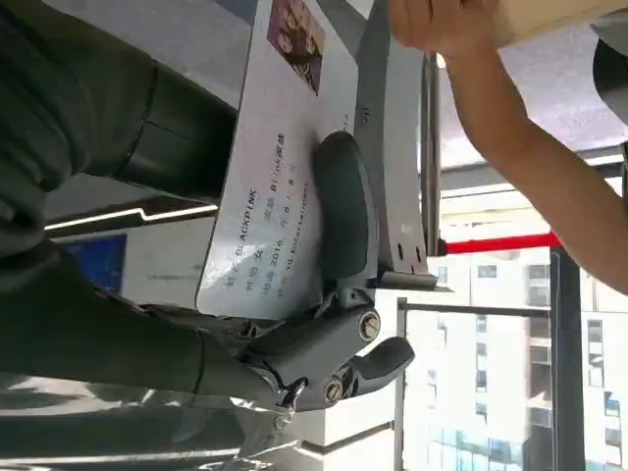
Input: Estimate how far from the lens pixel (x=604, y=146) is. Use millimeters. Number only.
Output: 2685
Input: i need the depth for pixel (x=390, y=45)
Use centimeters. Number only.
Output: 127.7
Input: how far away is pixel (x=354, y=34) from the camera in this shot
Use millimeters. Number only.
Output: 1717
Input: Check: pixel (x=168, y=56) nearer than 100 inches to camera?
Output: Yes.
